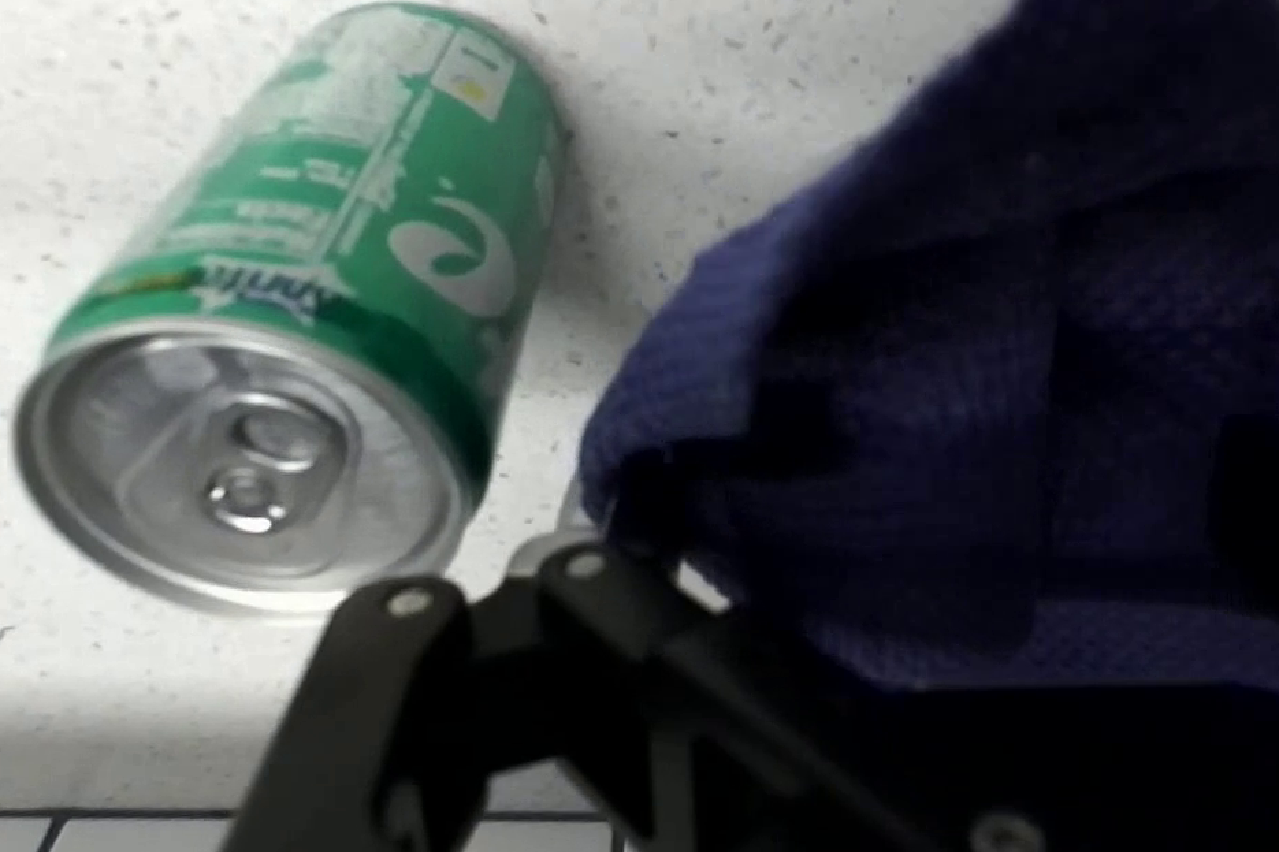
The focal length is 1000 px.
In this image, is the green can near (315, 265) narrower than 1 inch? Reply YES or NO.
NO

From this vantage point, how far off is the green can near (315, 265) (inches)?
4.8 inches.

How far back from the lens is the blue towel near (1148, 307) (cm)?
It's 15.4 centimeters away.

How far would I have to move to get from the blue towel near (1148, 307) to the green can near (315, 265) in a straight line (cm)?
Roughly 11.8 centimeters.

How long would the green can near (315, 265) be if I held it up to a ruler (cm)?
I'd say 10.8 centimeters.

